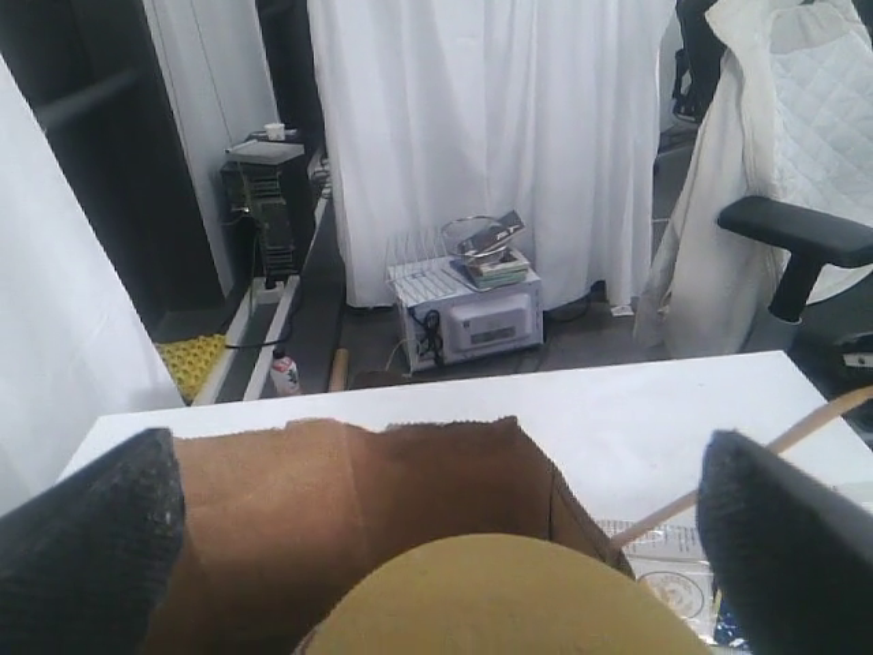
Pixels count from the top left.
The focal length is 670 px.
Question: If I'm the end effector, what's the offset to the lid located at (505, 601) from my fingertips?
A. 1.3 cm to the right; 3.8 cm up; 1.0 cm forward
B. 1.3 cm to the right; 3.8 cm down; 1.0 cm forward
Answer: B

